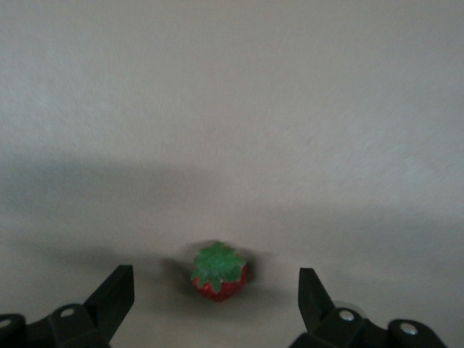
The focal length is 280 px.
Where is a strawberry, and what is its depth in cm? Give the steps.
Location: (218, 277)
Edges: (197, 291), (236, 254)
Size in the image = √((236 - 197)² + (291 - 254)²) = 54 px
True size ≈ 3.0 cm
Depth = focal length × true size / size in the image = 280 × 3.0 / 54 = 15.6 cm
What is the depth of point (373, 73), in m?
0.17
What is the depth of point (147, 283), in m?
0.17
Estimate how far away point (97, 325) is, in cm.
11.3
